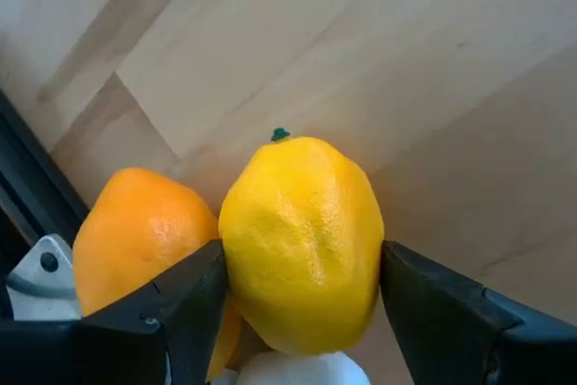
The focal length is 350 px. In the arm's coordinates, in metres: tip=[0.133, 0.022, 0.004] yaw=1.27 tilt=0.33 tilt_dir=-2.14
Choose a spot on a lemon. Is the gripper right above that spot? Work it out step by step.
Lemon: at (302, 228)
Where the gripper would land: (293, 256)
Gap right in the image ~ 0.007 m
Gap up in the image ~ 0.016 m
Image right, in the arm's axes = (cos(yaw), sin(yaw)) = (cos(1.27), sin(1.27)) = (0.296, 0.955)
Image up, in the arm's axes = (-sin(yaw), cos(yaw)) = (-0.955, 0.296)
Move = gap right * image right + gap up * image up = 0.007 * (0.296, 0.955) + 0.016 * (-0.955, 0.296) = (-0.013, 0.011) m
Target = tip + move = (0.133, 0.022) + (-0.013, 0.011) = (0.120, 0.033) m
Distance to move = sqrt((-0.013)**2 + 0.011**2) = 0.017 m
Lined up (within 0.02 m)? 0.017 < 0.02, so yes
